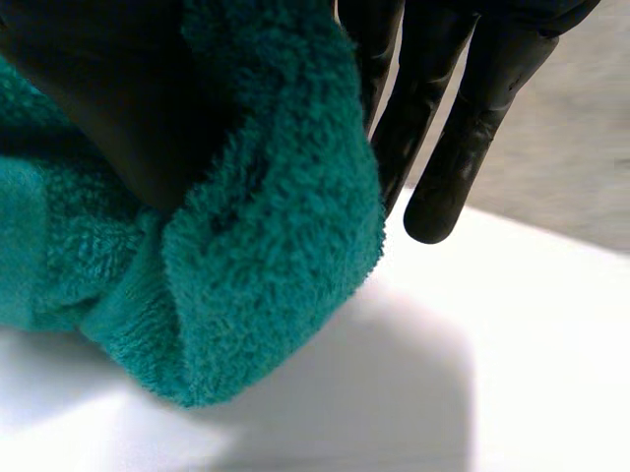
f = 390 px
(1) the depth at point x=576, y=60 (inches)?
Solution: 17.9 inches.
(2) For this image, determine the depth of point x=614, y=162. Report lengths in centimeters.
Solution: 46.2 centimeters.
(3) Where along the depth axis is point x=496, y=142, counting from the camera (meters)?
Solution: 0.510 meters.
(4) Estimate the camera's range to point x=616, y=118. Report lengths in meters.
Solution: 0.452 meters.
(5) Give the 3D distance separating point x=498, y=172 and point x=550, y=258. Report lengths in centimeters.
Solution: 18.5 centimeters.
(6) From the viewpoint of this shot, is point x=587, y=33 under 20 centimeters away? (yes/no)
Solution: No.
